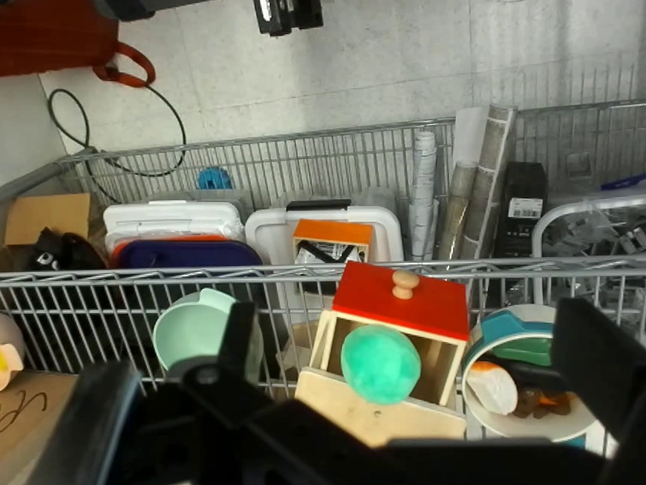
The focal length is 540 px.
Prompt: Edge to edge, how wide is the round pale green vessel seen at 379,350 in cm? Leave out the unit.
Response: 6.7

